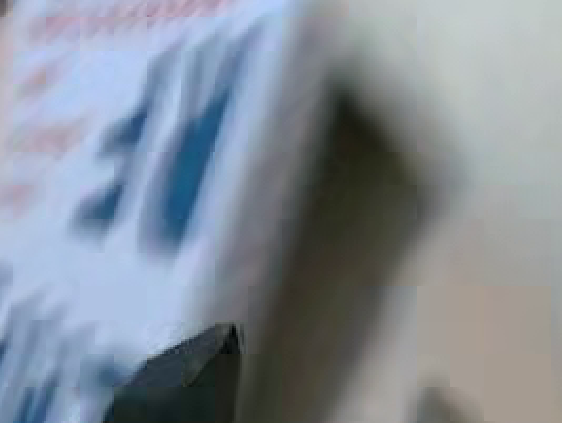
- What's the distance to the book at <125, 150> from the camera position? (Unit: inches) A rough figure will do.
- 7 inches.
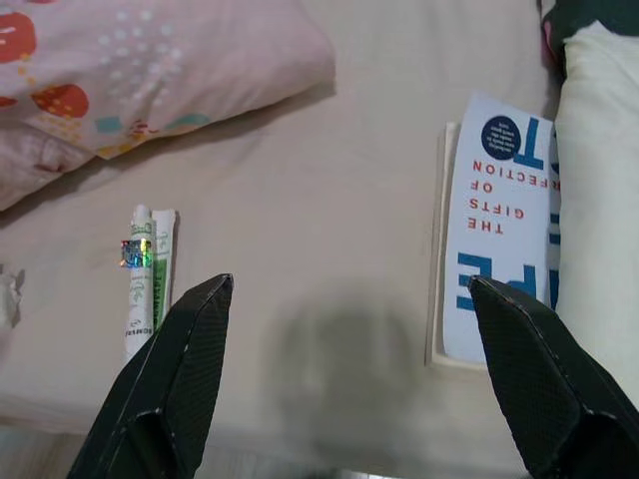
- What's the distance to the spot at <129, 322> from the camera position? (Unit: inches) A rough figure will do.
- 12 inches.
